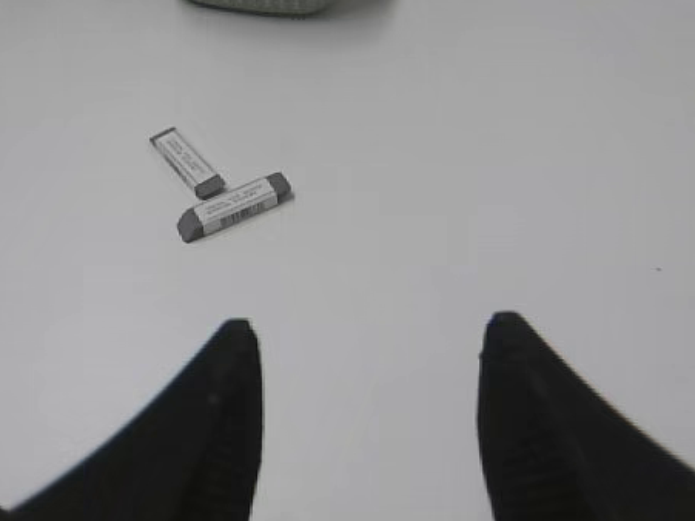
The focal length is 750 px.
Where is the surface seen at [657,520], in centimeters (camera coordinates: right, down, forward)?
(2.7, 2.3, 6.8)

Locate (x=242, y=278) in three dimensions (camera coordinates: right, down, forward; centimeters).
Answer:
(-5.5, 0.9, 40.1)

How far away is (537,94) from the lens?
0.478m

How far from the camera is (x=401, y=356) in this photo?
374 millimetres

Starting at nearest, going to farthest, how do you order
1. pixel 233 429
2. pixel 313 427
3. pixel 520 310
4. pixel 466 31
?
pixel 233 429, pixel 313 427, pixel 520 310, pixel 466 31

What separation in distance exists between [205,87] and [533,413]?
42.8cm

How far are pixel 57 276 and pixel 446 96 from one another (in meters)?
0.253

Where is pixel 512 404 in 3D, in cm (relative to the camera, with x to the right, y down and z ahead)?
(2.2, 1.9, 9.9)

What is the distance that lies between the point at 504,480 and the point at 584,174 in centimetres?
36.4

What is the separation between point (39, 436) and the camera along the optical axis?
1.162 ft

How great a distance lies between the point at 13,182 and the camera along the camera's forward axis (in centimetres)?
43.9

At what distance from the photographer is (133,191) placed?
43.4 cm

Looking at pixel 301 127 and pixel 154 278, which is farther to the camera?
pixel 301 127

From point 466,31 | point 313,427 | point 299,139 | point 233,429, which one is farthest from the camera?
point 466,31

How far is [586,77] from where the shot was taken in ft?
1.600

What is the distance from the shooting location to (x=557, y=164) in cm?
44.5

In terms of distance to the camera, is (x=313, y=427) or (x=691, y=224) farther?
(x=691, y=224)

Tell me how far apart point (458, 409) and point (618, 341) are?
9.1cm

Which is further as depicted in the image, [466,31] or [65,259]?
[466,31]

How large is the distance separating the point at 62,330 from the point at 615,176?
12.39 inches

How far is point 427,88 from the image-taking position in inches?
18.99

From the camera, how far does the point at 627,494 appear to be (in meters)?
0.072

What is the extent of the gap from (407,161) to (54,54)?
245 mm
